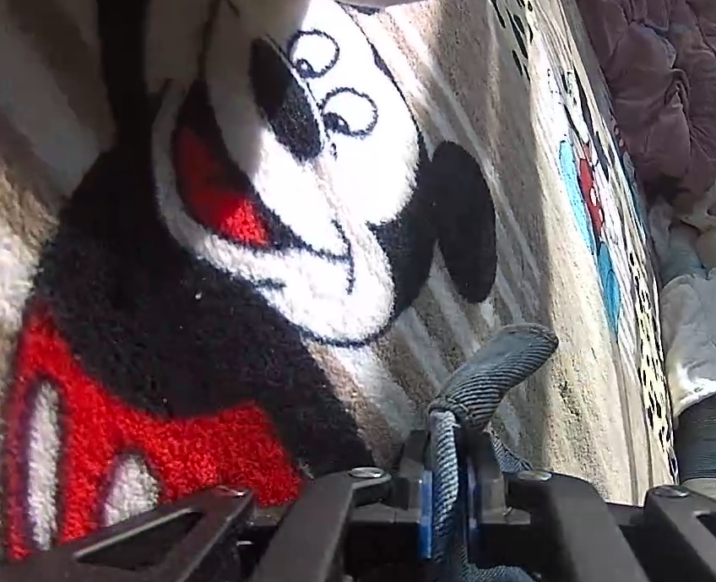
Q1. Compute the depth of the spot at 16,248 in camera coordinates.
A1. 81 mm

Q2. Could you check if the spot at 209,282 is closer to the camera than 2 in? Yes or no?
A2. no

